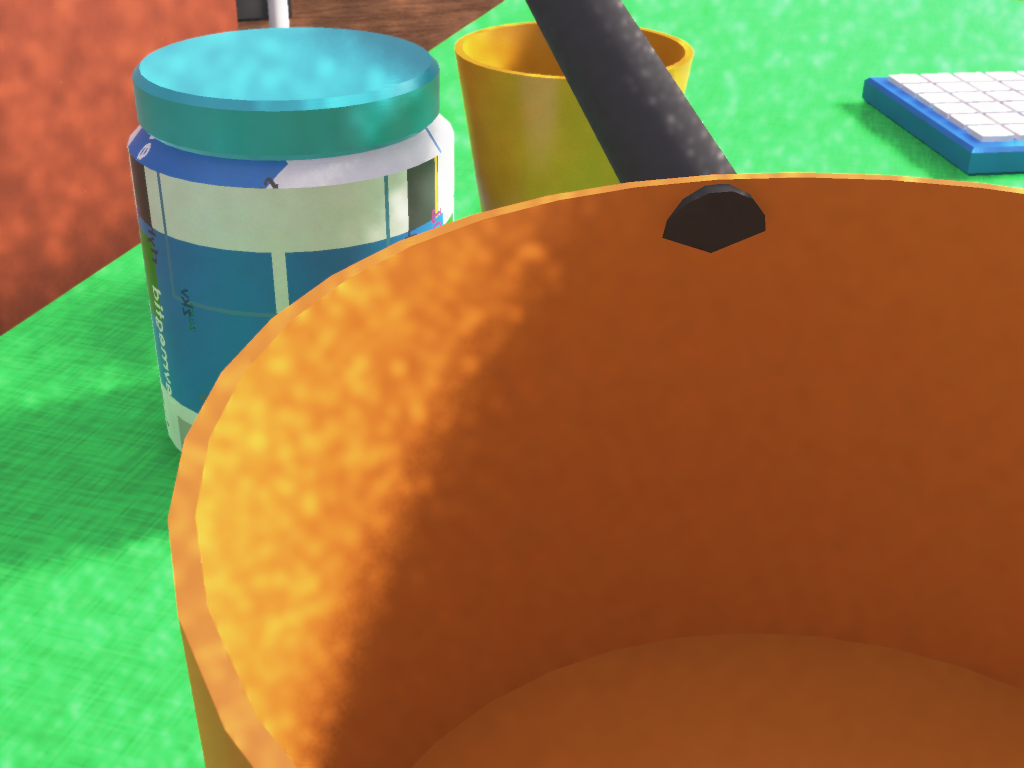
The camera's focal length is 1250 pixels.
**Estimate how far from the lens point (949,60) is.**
Around 31.0 in.

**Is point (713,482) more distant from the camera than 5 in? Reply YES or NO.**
YES.

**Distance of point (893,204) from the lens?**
Around 9.6 in.

